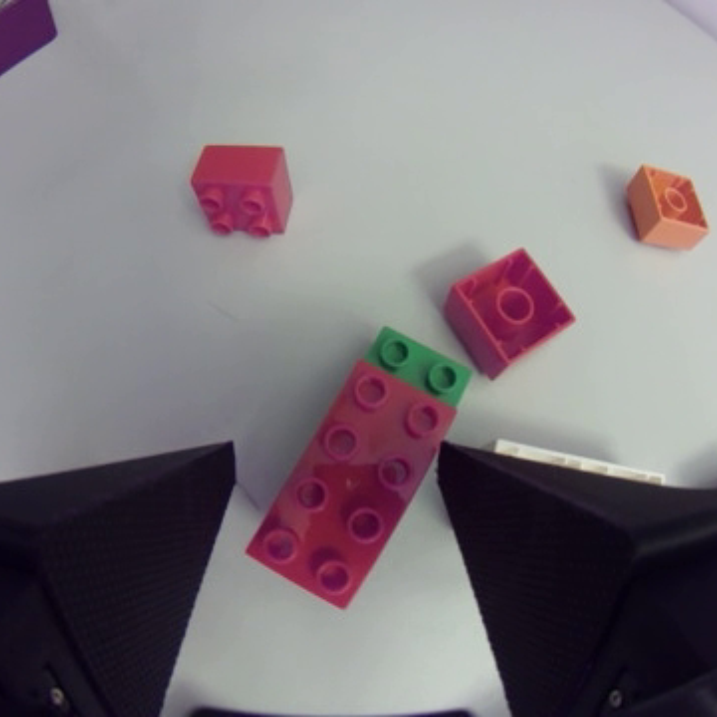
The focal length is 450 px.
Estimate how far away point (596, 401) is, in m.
0.15
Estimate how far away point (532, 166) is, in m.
0.19
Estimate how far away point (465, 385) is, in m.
0.13
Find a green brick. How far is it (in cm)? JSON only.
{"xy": [397, 355], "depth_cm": 13.7}
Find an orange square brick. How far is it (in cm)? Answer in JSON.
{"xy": [664, 202], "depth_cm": 15.9}
